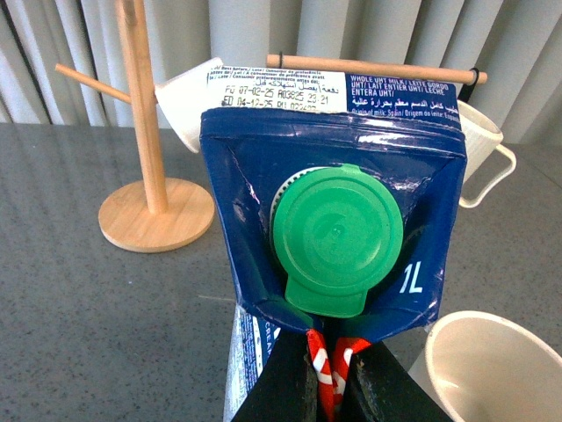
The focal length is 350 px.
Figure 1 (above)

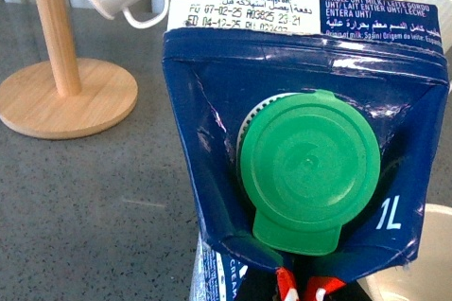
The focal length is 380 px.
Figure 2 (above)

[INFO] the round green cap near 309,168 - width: 0.029 metres.
